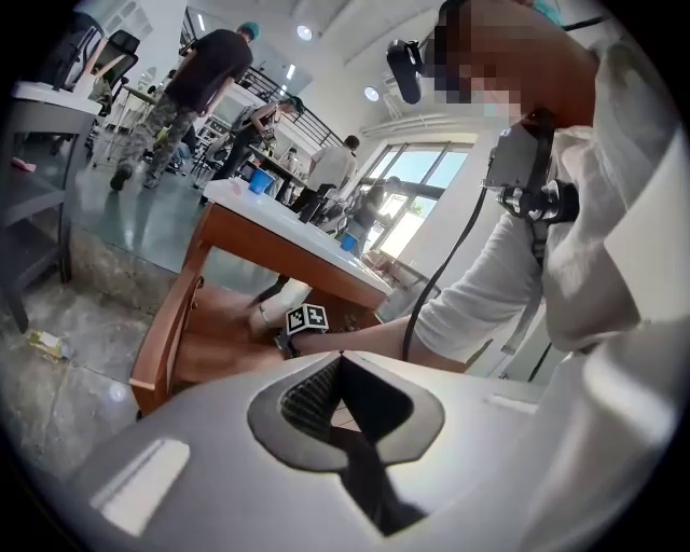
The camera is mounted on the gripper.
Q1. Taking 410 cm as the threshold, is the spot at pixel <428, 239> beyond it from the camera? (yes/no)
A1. no

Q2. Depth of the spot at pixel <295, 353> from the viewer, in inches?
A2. The spot at pixel <295, 353> sits about 14.1 in away.

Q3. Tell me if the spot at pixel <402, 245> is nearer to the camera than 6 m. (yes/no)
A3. yes

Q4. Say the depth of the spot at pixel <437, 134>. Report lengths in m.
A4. Looks like 3.172 m.

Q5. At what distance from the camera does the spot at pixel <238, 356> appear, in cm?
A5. I'd estimate 36.7 cm.

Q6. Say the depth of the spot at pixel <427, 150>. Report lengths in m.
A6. I'd say 3.632 m.

